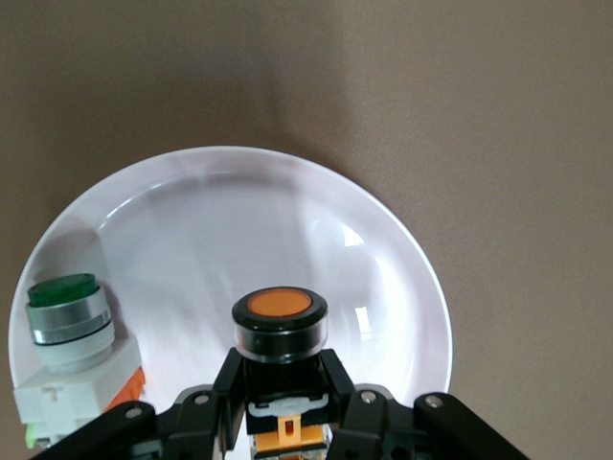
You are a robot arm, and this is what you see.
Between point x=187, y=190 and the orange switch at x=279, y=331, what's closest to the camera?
The orange switch at x=279, y=331
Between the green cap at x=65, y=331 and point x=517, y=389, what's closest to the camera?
The green cap at x=65, y=331
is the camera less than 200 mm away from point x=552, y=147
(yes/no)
Yes
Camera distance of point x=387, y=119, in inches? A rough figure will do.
6 in
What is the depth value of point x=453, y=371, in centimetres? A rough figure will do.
18 cm
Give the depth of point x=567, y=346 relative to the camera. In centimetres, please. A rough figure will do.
18 cm
